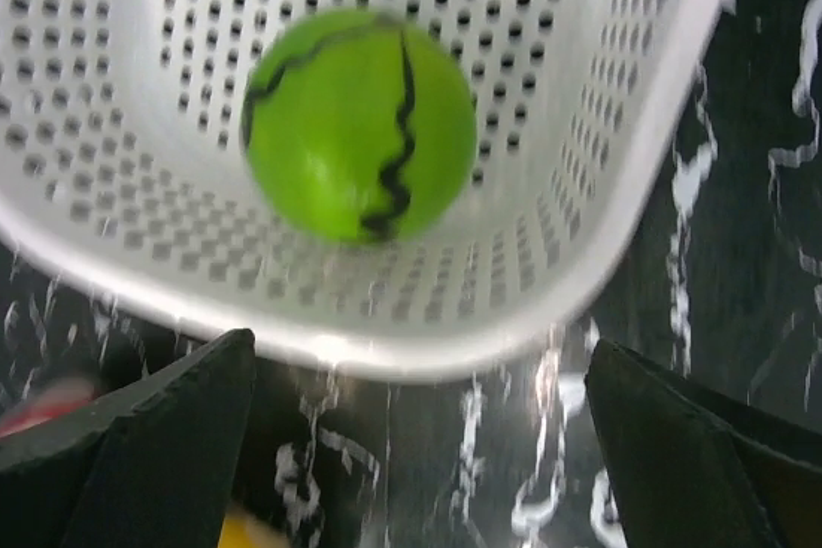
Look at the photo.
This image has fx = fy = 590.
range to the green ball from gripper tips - 0.071 m
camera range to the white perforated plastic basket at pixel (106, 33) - 0.248 m
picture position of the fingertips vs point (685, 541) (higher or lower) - higher
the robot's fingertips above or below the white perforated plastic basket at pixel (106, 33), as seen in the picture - below
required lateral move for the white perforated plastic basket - left
